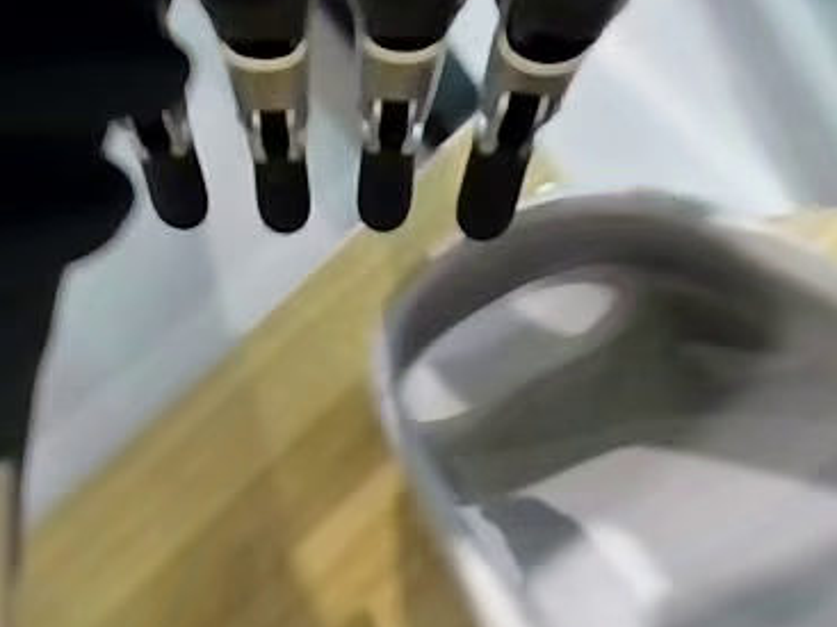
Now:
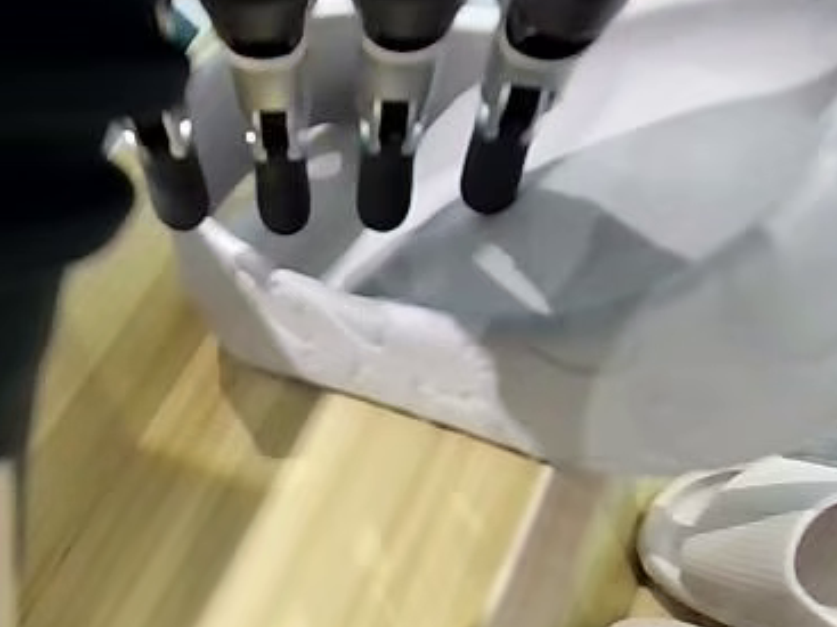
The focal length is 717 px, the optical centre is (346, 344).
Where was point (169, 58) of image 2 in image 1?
on the gripper
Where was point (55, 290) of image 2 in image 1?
on the gripper
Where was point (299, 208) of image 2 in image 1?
on the gripper
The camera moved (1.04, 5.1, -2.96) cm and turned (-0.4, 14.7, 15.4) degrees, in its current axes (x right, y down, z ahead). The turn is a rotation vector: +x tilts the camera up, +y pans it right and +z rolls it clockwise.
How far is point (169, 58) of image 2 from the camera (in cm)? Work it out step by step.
Same point in image 1: it moves with the camera, so can't triangulate
Depth by eye: about 6.0 cm
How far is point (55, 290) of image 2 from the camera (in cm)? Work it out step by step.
Same point in image 1: it moves with the camera, so can't triangulate
Depth by eye: about 6.3 cm
